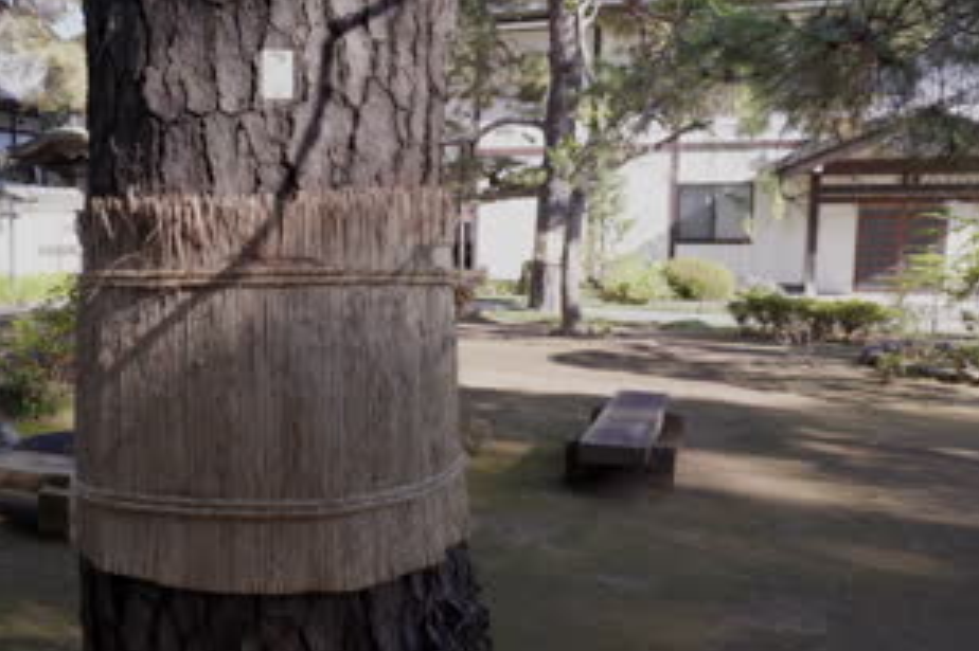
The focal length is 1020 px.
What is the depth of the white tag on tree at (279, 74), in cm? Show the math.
Edges: (277, 48), (277, 101)
Physical size ≈ 7.3 cm
Size in the image = 101 - 48 = 53 px
Depth = focal length × physical size / size in the image = 1020 × 7.3 / 53 = 140.5 cm
